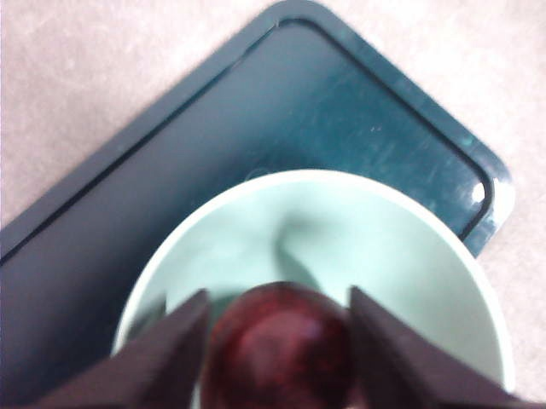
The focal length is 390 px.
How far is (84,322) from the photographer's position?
16.4 cm

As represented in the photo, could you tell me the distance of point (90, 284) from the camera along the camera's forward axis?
0.552ft

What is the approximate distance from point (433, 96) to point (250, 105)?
3.97 inches

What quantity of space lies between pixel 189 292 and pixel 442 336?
0.091m

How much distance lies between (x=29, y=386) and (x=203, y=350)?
9.5 centimetres

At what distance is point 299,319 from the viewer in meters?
0.108

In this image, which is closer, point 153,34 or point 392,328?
point 392,328

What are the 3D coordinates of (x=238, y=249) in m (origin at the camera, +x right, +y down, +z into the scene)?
(-0.016, 0.018, 0.155)

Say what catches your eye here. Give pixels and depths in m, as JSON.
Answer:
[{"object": "mint-green bowl", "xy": [384, 239], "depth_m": 0.141}, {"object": "plum", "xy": [281, 349], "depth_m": 0.102}]

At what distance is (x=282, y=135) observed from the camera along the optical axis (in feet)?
0.639

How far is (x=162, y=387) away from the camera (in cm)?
8.5

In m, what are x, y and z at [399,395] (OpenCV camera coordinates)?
(0.025, 0.040, 0.082)

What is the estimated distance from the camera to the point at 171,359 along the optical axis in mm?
89

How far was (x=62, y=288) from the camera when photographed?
166 millimetres

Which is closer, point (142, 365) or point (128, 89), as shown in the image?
point (142, 365)

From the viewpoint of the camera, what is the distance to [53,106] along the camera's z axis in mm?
189

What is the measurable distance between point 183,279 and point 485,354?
0.103 meters

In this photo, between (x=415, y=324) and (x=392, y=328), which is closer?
(x=392, y=328)
